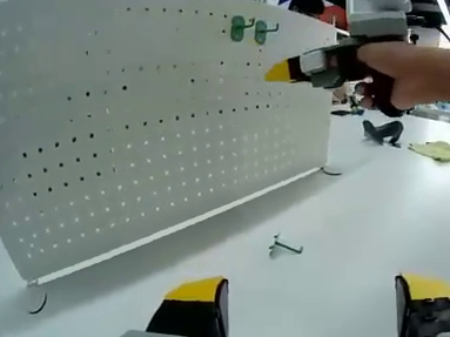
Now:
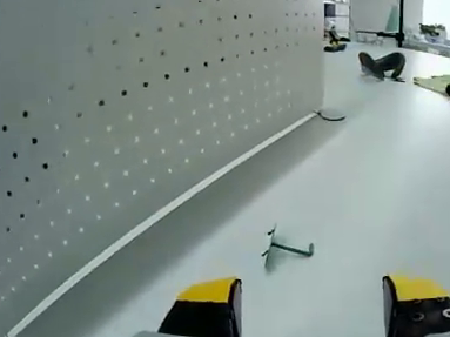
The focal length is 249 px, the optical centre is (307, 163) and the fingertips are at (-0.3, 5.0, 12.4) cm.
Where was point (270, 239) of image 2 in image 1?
[275, 240]
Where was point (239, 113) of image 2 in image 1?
[259, 158]
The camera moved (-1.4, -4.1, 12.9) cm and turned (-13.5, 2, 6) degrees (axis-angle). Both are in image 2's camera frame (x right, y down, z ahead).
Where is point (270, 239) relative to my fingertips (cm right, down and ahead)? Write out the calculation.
Same point in image 1: (275, 240)
Lens distortion: small
With the camera's turn undone = (275, 240) rotated by (13.5, -2, -6) degrees = (273, 183)
Parallax in y = 183 - 239 = -56 px
Pixels from centre = 183 - 163 = 20 px
Depth = (focal length * move down - pixels from centre * move ahead) / parallax = (249 * (-4.1) - 20 * 12.9) / (-56) = (-1020.9 - 258) / (-56) = -1278.9 / (-56) = 22.8 cm
Right of the camera ≈ -3.6 cm
Down from the camera ≈ 7.3 cm
From the fingertips = (right, down, depth) - fingertips = (-3.6, 7.3, 22.8) - (-0.3, 5.0, 12.4) = (-3.3, 2.3, 10.4) cm
If I closed now, would that point be between the fingertips? no
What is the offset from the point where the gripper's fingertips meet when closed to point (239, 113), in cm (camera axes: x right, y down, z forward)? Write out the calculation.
Same point in image 1: (259, 158)
Lens distortion: too large to triangulate
Depth by eye ≈ 32.7 cm
Right of the camera ≈ -9.4 cm
Down from the camera ≈ -6.8 cm
From the fingertips = (right, down, depth) - fingertips = (-9.4, -6.8, 32.7) - (-0.3, 5.0, 12.4) = (-9.1, -11.8, 20.3) cm
If I closed now, would that point be between the fingertips? no
